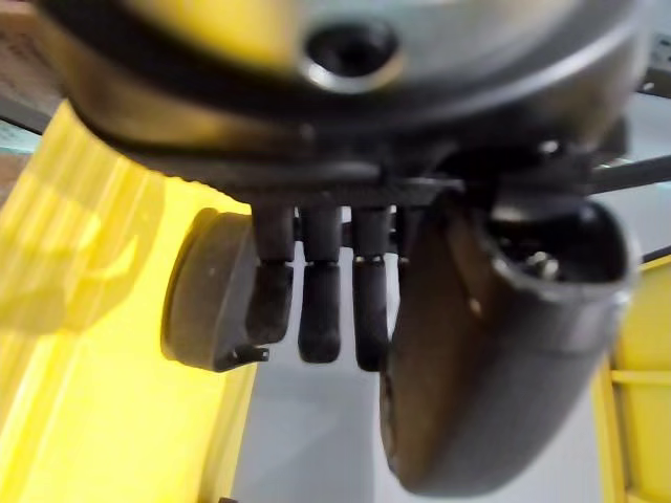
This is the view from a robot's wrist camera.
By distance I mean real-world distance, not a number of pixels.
[request] Tell me how far it is between the spot at pixel x=440, y=449 and the spot at pixel x=418, y=407.
[reply] 0.3 inches.
[request] What distance is the spot at pixel x=173, y=269 from the camera at?
[reply] 8.8 inches.
[request] How far from the spot at pixel x=628, y=21 is the spot at pixel x=244, y=170?
[reply] 2.1 inches.
